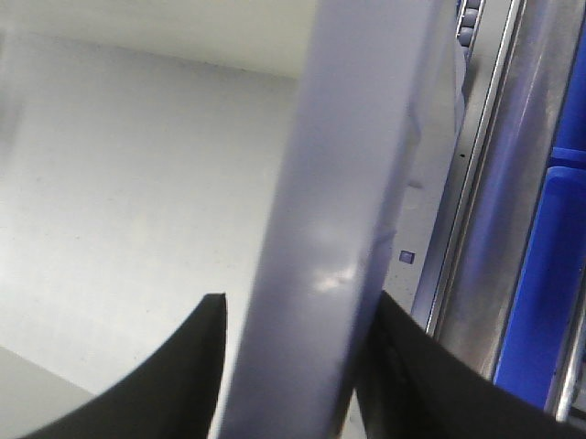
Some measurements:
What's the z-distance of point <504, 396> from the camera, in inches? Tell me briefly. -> From where the picture was taken, point <504, 396> is about 2.8 in away.
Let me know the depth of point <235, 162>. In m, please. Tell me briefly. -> The depth of point <235, 162> is 0.302 m.
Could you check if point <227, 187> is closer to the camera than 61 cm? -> yes
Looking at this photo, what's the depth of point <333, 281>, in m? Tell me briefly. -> The range from the camera to point <333, 281> is 0.078 m.
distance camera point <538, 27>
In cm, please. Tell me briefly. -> Point <538, 27> lies at roughly 27.9 cm from the camera.
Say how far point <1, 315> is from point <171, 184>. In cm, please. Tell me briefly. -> Point <1, 315> and point <171, 184> are 18.7 cm apart.
